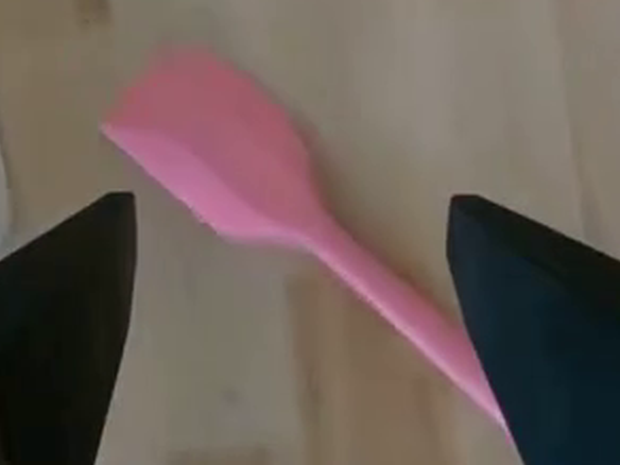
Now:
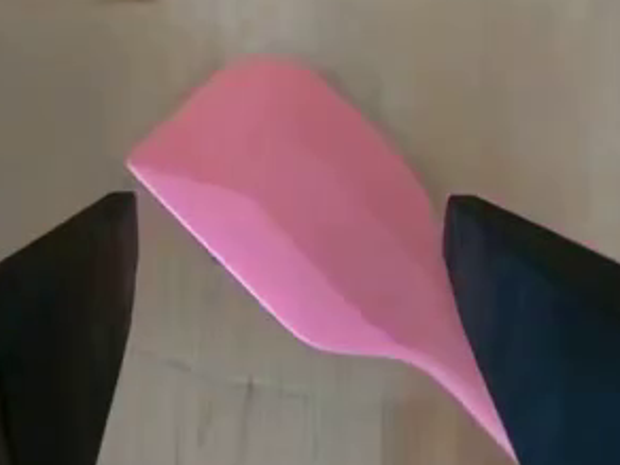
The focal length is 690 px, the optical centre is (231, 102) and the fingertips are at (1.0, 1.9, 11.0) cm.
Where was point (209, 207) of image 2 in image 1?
[152, 148]
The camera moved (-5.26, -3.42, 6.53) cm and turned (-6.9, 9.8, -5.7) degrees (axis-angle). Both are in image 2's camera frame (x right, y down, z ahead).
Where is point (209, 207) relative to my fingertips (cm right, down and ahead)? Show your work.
Match in image 1: (152, 148)
Lens distortion: small
Corrected for the turn = (152, 148) rotated by (6.9, -9.8, 5.7) degrees = (29, 50)
Shift in x = 29 - 209 = -180 px
Pixels from centre = 29 - 231 = -202 px
Depth = (focal length * move right - pixels from centre * move ahead) / shift = (690 * (-5.26) - (-202) * 6.53) / (-180) = (-3629.4 - (-1319.06)) / (-180) = -2310.34 / (-180) = 12.8 cm
Right of the camera = (x - centre x) * depth / focal length = (209 - 231) * 12.8 / 690 = -0.4 cm
Down from the camera = (y - centre y) * depth / focal length = (207 - 102) * 12.8 / 690 = 1.9 cm
Offset = (right, down, depth) - fingertips = (-0.4, 1.9, 12.8) - (1.0, 1.9, 11.0) = (-1.4, 0.0, 1.8) cm
Is that point where the fingertips would close? no
